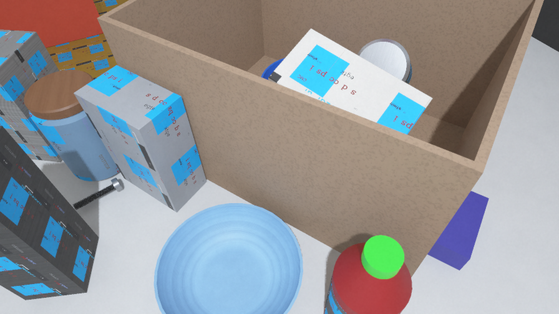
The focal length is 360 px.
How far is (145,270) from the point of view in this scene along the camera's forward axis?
437 mm

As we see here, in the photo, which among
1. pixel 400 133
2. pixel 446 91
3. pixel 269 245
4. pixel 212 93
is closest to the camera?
pixel 400 133

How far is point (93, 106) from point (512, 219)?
0.530m

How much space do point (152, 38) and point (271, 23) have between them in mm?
328

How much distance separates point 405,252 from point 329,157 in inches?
5.14

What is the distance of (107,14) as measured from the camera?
15.54 inches

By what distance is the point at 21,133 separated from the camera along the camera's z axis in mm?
504

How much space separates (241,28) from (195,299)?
429 millimetres

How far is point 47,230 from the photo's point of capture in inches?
14.05

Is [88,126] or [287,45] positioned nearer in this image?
[88,126]

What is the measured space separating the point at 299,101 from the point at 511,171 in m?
0.392

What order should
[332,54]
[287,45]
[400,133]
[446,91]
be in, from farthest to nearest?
[287,45] → [446,91] → [332,54] → [400,133]

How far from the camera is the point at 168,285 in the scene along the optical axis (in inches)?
15.76

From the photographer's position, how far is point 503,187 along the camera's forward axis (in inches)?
19.80

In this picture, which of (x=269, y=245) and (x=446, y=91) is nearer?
(x=269, y=245)

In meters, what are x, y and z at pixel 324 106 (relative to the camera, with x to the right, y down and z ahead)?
(0.036, -0.041, 0.294)

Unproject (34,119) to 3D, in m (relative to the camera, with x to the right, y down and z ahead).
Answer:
(-0.297, -0.046, 0.436)

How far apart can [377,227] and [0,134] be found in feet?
1.152

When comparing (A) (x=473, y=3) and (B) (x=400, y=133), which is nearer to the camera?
(B) (x=400, y=133)

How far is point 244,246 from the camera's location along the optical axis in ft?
1.475

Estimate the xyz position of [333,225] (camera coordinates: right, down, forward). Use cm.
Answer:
(6.1, 7.8, 41.0)

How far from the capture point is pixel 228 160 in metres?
0.446

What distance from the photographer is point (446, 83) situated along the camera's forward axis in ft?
1.766
